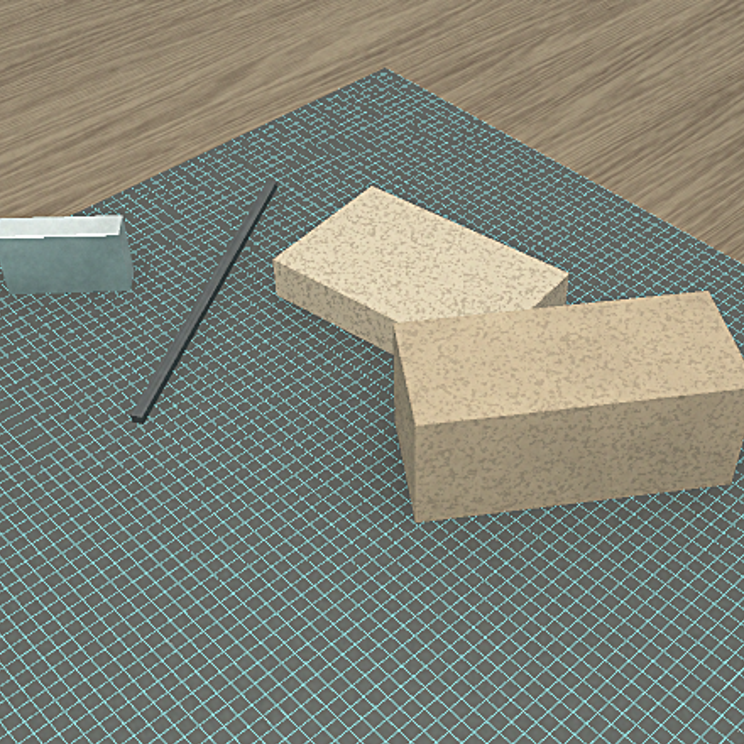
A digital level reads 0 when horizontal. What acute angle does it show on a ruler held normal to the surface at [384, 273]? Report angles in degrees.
90
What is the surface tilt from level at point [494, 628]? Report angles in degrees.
0
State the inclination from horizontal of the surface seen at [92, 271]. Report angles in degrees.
90
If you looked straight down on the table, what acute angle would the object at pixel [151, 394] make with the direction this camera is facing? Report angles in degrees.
17
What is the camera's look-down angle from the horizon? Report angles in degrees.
43
